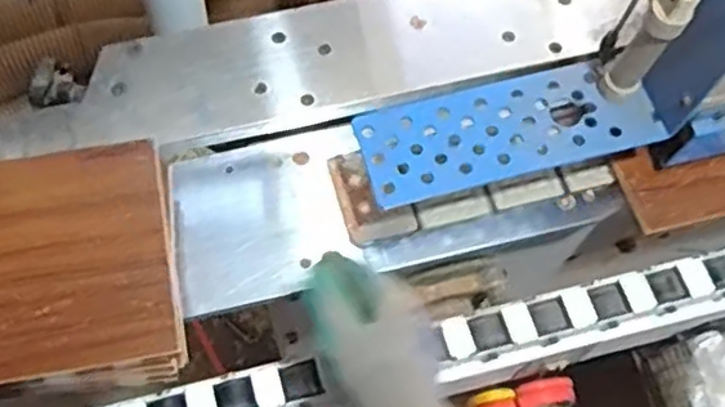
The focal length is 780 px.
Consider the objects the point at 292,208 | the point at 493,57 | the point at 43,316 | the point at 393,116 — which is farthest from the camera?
the point at 292,208

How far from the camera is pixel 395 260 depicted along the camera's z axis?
0.613m

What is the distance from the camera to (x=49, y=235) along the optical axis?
51.4 cm

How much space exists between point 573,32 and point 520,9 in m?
0.050

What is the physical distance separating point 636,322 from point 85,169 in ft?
1.452

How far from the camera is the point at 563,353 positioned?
641 mm

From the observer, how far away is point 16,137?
0.611m

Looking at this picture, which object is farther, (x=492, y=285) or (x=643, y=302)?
(x=492, y=285)

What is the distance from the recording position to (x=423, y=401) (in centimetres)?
45.9

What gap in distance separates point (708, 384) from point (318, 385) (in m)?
0.336

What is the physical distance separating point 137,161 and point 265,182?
53.9 centimetres

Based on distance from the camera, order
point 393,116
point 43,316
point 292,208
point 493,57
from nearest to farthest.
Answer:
point 43,316, point 393,116, point 493,57, point 292,208

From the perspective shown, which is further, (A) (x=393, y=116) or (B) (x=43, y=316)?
(A) (x=393, y=116)

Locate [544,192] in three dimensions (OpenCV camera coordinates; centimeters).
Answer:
(14.9, -0.8, 65.5)

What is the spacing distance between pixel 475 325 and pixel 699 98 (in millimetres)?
223

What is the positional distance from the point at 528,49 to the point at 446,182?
0.575 feet

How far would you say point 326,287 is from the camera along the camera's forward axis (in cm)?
51.4

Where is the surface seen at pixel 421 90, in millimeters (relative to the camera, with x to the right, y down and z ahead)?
(49, -93, 659)

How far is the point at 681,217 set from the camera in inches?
25.22

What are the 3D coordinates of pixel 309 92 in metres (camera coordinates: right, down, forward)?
(-0.044, -0.092, 0.651)

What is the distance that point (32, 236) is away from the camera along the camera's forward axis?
51.2 cm

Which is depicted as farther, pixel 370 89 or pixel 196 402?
pixel 370 89

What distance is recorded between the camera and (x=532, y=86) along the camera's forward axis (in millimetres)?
625
